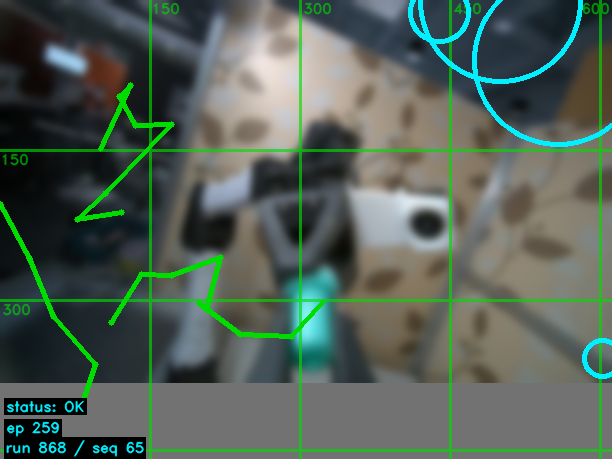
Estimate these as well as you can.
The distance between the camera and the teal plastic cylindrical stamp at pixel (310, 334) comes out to 0.077 meters.
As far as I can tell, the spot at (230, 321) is 0.739 meters from the camera.
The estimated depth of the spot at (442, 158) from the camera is 0.760 meters.
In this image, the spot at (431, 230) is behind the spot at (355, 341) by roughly 0.095 meters.
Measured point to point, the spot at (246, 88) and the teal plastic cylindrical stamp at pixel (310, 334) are 0.723 meters apart.
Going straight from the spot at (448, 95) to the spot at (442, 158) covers 0.198 meters.
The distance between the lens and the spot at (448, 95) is 0.735 meters.
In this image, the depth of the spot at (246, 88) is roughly 0.679 meters.
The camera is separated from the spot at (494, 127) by 0.762 meters.
